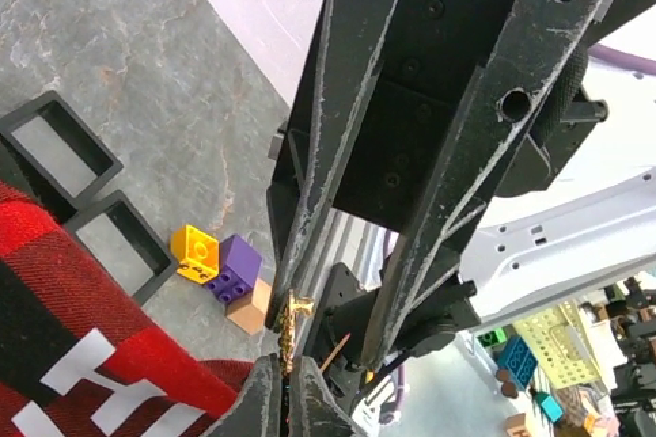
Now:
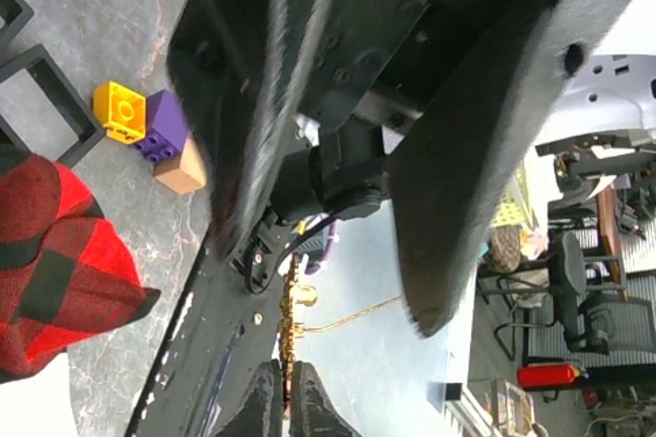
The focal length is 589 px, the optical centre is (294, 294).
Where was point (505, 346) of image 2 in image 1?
out of view
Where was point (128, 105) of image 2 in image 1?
[203, 246]
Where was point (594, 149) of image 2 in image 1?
[650, 309]
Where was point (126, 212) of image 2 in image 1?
[200, 346]
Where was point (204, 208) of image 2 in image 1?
[272, 345]
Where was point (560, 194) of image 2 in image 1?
[624, 358]
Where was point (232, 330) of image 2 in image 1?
out of view
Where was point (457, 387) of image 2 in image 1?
out of view
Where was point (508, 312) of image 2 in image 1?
out of view
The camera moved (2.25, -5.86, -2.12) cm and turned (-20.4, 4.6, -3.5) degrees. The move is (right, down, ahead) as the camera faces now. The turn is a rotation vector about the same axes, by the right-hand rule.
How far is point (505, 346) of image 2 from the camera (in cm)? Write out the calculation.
In image 1: out of view, so can't triangulate
Depth by eye ≈ 399.5 cm
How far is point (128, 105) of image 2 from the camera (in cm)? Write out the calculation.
In image 1: (203, 246)
Lens distortion: small
With the camera's turn undone = (203, 246) rotated by (20.4, -4.6, 3.5) degrees = (152, 8)
Parallax in y = 8 − 105 = -97 px
Pixels from centre = 8 − 294 = -286 px
Depth = (focal length × move down − pixels from centre × move ahead) / parallax = (589 × (-5.86) − (-286) × (-2.12)) / (-97) = (-3451.54 − 606.32) / (-97) = -4057.86 / (-97) = 41.8 cm
